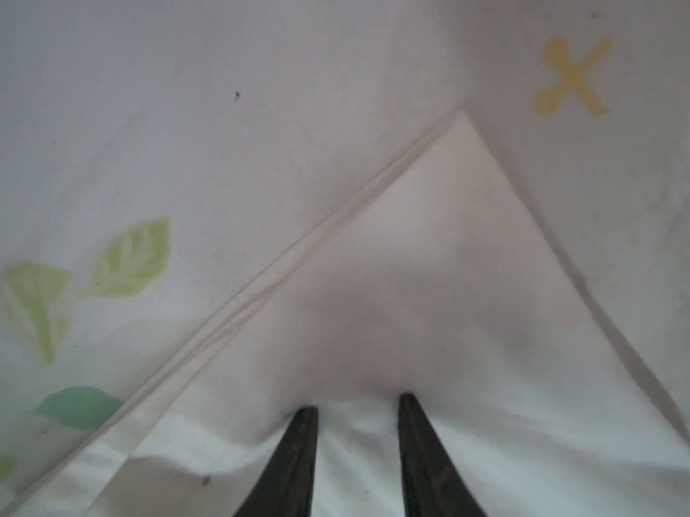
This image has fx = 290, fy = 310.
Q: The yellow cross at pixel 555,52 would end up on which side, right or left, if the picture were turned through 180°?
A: Left.
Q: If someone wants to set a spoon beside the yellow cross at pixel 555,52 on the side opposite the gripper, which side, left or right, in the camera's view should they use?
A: Right.
